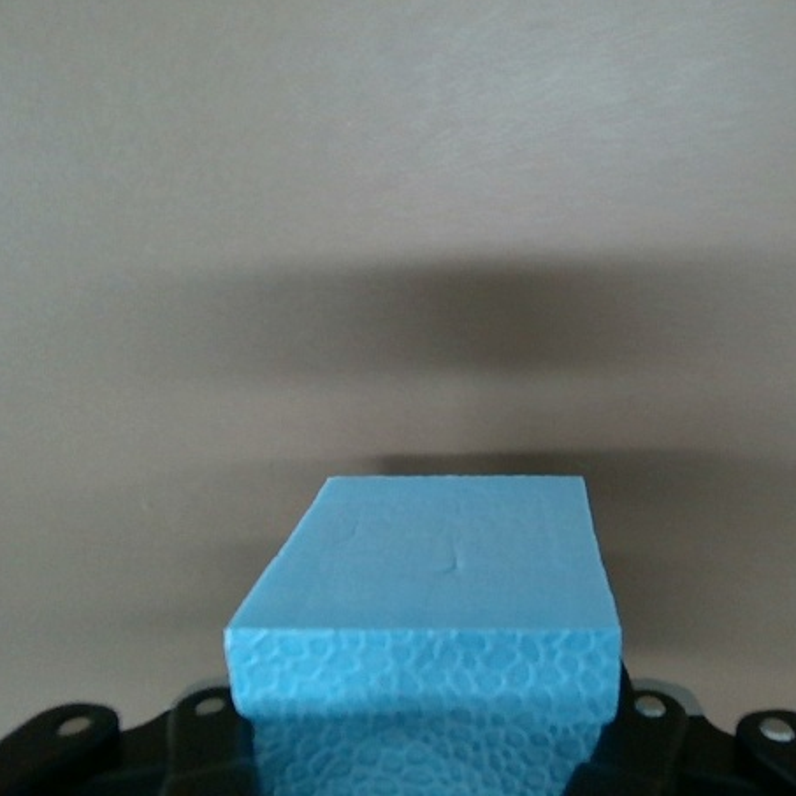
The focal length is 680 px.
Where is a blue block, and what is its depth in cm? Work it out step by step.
Pixel: (424, 645)
Edges: (225, 636), (619, 636)
Apparent span = 619 − 225 = 394 px
Real span ≈ 5.9 cm
Distance from the camera = focal length × real span / apparent span = 680 × 5.9 / 394 = 10.2 cm
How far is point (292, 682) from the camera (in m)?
0.10
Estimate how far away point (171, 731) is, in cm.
10.7
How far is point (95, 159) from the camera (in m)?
0.16
